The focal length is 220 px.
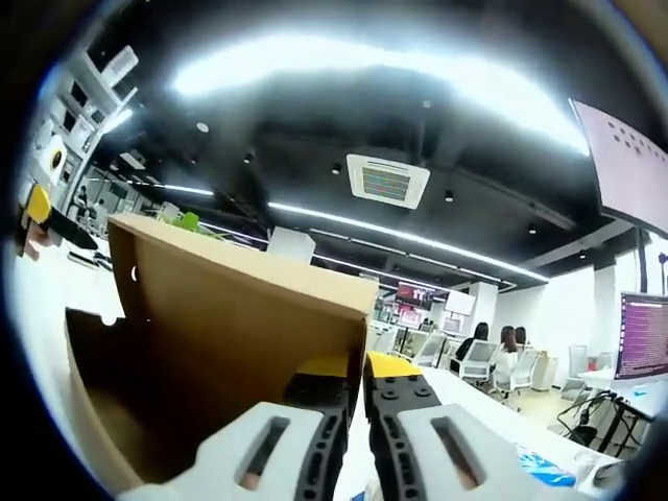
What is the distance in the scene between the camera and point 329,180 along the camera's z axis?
3107mm

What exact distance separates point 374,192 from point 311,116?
1.325 metres

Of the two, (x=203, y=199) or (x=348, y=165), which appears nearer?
(x=348, y=165)

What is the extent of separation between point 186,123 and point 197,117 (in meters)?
0.366

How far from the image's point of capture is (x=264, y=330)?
0.377 ft

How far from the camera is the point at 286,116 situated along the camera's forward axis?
2038 millimetres

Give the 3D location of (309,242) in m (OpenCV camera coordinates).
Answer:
(-1.041, -0.288, 5.476)

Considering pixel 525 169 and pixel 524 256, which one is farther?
pixel 524 256

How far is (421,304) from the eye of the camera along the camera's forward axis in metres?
3.367

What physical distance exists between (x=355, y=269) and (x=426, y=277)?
1826 millimetres

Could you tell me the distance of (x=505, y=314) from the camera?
4608 millimetres

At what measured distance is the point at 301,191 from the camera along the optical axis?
11.718 feet

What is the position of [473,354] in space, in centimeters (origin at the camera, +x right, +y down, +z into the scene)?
(151.9, 124.5, 221.9)

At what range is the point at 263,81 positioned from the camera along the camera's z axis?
1576 millimetres

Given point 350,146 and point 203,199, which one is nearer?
point 350,146

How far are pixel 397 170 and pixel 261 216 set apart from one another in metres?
3.610

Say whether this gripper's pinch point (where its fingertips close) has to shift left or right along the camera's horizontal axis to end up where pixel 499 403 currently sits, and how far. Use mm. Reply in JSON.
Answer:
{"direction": "right", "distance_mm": 470}

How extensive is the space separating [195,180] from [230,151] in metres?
1.779

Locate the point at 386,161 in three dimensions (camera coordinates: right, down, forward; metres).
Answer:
(0.388, -1.006, 2.214)

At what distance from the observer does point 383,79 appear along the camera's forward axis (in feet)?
4.734

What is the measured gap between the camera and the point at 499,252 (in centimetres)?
375.5

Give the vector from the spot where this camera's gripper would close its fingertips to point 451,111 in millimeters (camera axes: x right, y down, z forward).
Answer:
(913, -1371, 1425)

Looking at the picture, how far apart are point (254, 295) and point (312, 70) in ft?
7.100

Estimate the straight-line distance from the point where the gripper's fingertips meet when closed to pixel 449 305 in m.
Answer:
3.584

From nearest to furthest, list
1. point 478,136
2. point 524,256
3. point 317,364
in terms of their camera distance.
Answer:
point 317,364
point 478,136
point 524,256

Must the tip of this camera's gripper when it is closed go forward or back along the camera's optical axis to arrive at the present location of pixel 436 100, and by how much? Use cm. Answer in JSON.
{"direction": "forward", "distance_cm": 137.6}

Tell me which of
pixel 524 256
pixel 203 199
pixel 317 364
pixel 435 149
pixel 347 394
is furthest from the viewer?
pixel 203 199
